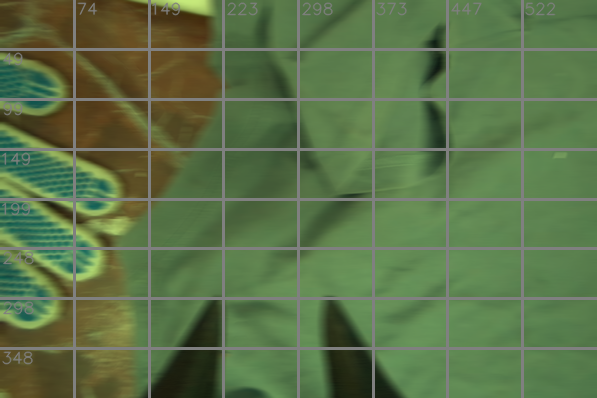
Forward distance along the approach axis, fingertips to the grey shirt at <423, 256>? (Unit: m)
roughly 0.080 metres

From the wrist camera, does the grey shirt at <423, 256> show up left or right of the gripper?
right

